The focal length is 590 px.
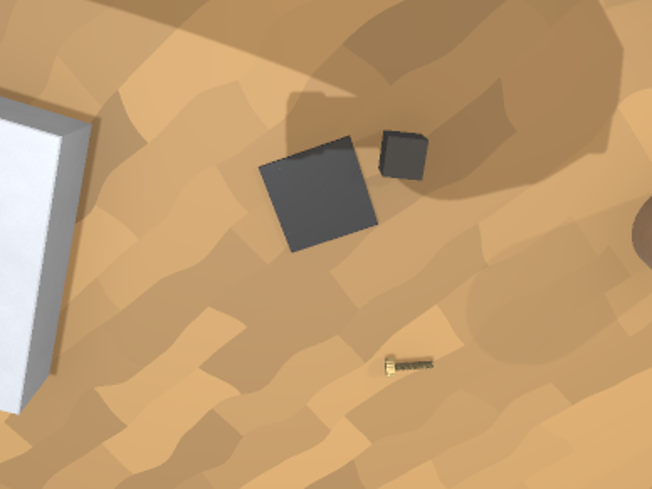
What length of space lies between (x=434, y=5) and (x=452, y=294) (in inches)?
6.31

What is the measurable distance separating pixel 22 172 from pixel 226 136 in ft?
0.33

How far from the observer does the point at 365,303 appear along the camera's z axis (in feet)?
1.16

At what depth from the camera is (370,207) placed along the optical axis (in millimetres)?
329

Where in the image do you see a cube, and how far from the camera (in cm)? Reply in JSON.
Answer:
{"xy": [402, 155], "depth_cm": 30.1}

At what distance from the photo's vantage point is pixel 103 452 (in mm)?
385

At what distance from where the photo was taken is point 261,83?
308 mm

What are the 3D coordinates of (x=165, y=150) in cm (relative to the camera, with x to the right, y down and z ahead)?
(-8.6, -5.0, 31.9)

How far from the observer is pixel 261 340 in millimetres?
359

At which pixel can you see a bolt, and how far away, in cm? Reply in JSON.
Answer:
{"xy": [400, 367], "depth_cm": 35.9}

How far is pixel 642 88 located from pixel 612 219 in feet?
0.24

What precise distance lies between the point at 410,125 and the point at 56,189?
18.2 centimetres

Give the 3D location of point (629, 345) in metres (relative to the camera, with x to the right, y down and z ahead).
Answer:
(0.191, 0.063, 0.366)

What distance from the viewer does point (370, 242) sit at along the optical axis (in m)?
0.34

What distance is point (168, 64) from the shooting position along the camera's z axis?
0.30 m

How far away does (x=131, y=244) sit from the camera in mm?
336

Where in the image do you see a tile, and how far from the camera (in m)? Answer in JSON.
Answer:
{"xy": [320, 194], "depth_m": 0.325}
